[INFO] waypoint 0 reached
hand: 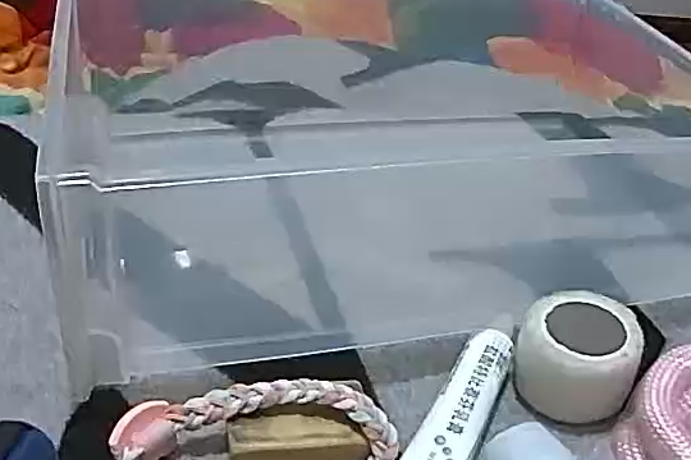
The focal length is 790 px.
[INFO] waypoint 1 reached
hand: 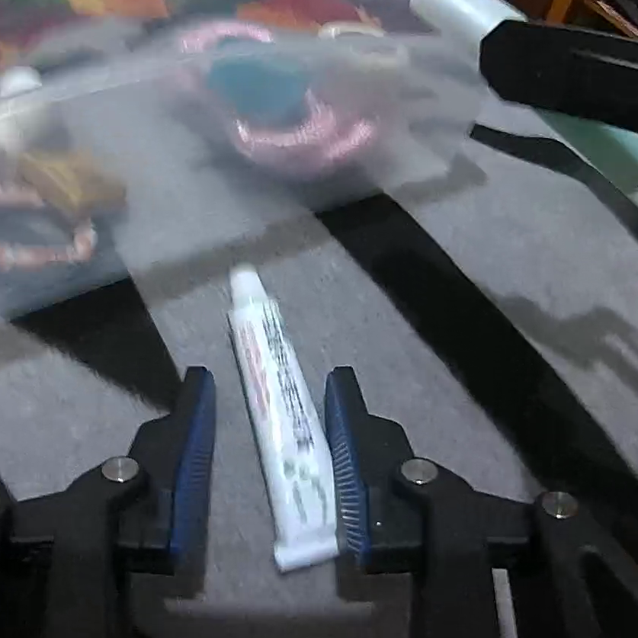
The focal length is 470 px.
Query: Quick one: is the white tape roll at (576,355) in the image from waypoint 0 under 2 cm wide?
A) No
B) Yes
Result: A
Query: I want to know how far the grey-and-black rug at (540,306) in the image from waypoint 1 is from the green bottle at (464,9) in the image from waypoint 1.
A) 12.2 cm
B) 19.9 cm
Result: A
